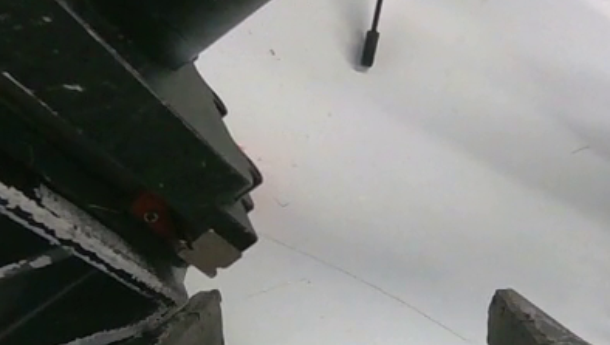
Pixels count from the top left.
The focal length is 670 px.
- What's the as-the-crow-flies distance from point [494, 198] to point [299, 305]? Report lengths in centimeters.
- 14 centimeters
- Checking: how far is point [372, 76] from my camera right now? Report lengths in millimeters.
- 420 millimeters
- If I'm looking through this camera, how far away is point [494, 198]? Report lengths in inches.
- 16 inches
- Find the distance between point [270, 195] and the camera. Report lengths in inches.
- 15 inches
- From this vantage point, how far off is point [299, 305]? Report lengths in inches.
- 15 inches
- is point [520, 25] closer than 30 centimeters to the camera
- nope
